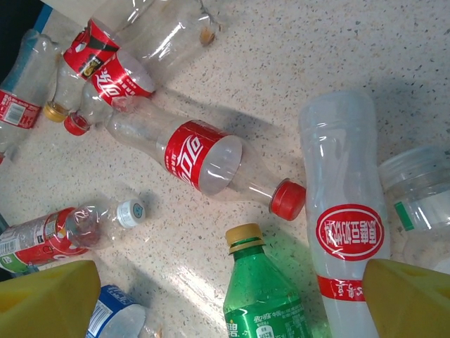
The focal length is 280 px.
If you index the photo as a matrix with rows counted from the top, does the green-white label @ 282,322 sit in an earlier row than the red-and-white-labelled bottle @ 214,161?
No.
Turn this picture upside down. Is the white label @ 100,315 then on the right or left of the red-and-white-labelled bottle @ 214,161?
Right.
Which half of the picture (left or right) would you mask so that the white label @ 100,315 stays visible?
Right.
After a pan to centre the white bottle @ 346,208 that stops halfway, on which side of centre does the white bottle @ 346,208 remain, left or right?
Right.
If you crop this photo a little at a time from the top edge, which of the white label @ 100,315 or the white bottle @ 346,208 gets cut off first?
The white bottle.
After img = np.flipud(img), which side of the red-and-white-labelled bottle @ 214,161 is the white bottle @ 346,208 on, right or left?
Right.
